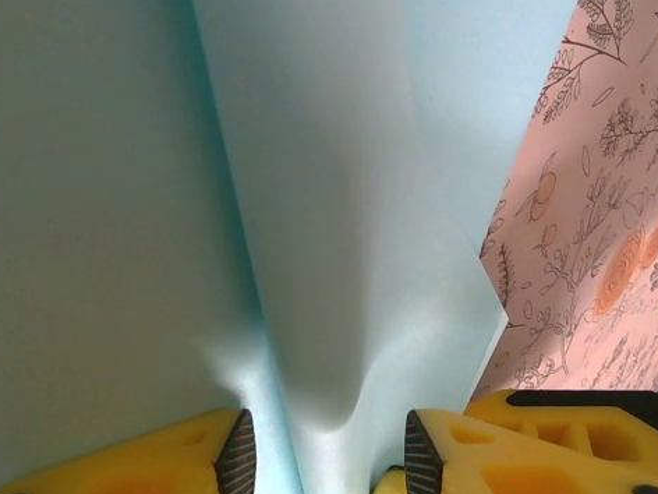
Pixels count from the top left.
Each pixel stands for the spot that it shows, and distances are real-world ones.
How far is point (626,239) away from point (614,84)? -> Estimated: 8.8 cm.
What's the range from the camera to point (75,417)? -> Estimated at 7.1 cm.
How far into the scene is point (626,239), counting from the camera? -> Looks like 21.5 cm.
how far past point (314,388) is point (614,84), depth-wise -> Point (614,84) sits 5.1 cm further back.
I need to know which of point (388,476) and point (7,443) is farther from the camera. -> Point (388,476), by depth.
